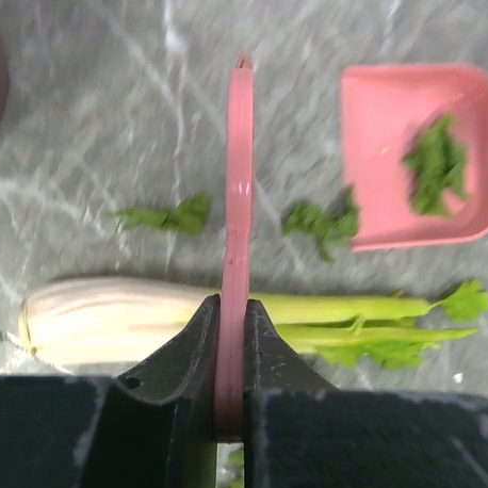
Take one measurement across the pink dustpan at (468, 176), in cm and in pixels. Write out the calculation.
Physical span ≈ 13.9 cm
Edges: (463, 66), (471, 240)
Span in the image = √((471 − 463)² + (240 − 66)²) = 174 px
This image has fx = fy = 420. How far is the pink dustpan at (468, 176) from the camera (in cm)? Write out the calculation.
Distance from the camera = focal length × physical span ÷ span in the image = 420 × 13.9 ÷ 174 = 33.6 cm
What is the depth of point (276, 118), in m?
0.32
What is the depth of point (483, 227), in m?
0.33
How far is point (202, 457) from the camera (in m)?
0.07
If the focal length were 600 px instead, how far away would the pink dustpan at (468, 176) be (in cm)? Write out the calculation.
Distance from the camera = focal length × physical span ÷ span in the image = 600 × 13.9 ÷ 174 = 47.9 cm
